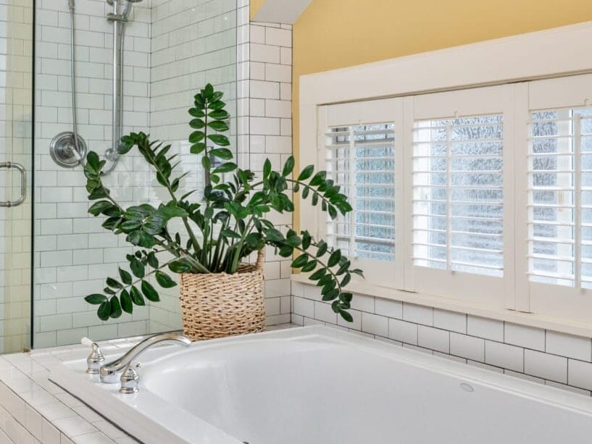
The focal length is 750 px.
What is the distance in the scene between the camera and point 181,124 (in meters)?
2.99

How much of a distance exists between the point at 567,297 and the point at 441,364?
1.45ft

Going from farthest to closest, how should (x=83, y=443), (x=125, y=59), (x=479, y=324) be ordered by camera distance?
(x=125, y=59) → (x=479, y=324) → (x=83, y=443)

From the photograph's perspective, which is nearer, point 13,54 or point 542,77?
point 542,77

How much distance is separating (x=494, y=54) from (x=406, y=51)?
483 millimetres

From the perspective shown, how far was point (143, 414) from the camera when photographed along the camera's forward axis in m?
1.92

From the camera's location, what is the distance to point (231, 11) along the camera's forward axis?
3263mm

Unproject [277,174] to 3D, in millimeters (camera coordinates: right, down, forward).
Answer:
(-65, -178, 2760)

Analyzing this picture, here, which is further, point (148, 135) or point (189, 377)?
point (148, 135)

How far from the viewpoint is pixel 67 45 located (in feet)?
9.29

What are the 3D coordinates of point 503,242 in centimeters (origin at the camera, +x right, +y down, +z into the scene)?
(65, 6, 232)

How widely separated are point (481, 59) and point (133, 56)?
1.38 metres

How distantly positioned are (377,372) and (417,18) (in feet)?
4.10

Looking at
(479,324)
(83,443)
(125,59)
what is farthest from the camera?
(125,59)

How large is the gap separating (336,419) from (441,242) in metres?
0.69

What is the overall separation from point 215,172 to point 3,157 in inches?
40.5

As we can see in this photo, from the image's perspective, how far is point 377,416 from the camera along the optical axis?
242cm

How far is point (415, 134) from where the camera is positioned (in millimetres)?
2658

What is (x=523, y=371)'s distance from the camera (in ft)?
7.49

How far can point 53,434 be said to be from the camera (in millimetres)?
2129

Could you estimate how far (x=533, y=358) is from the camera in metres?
2.25

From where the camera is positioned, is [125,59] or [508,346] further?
[125,59]

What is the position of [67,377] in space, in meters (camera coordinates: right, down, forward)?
(-0.71, 0.48, 2.40)
